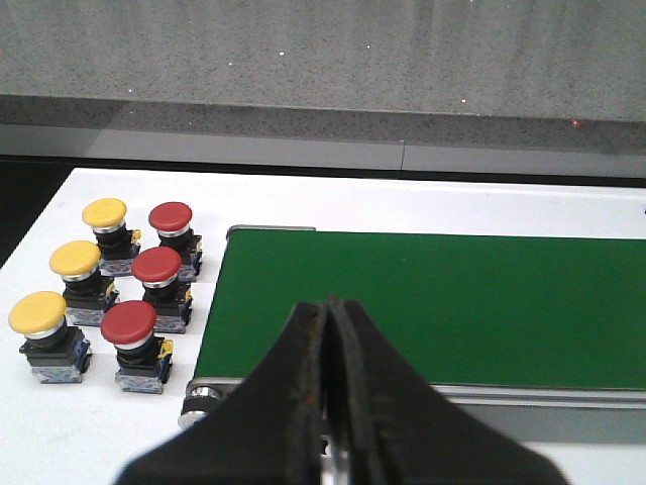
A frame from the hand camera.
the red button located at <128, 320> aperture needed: 4 centimetres.
